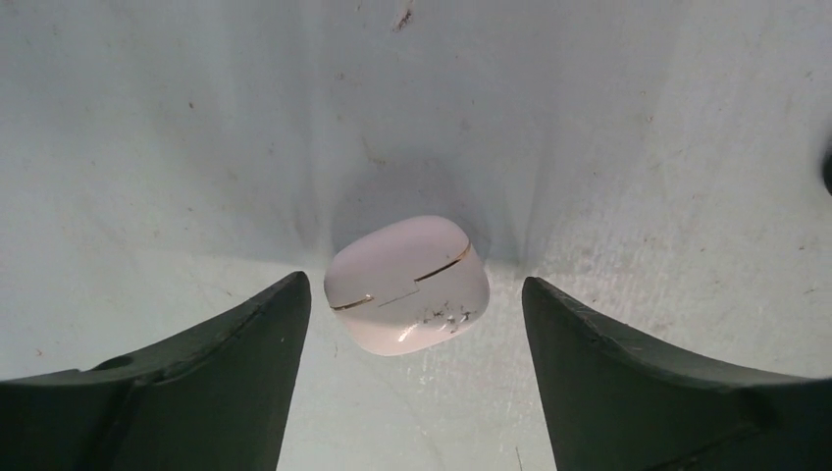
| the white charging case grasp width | 5 centimeters |
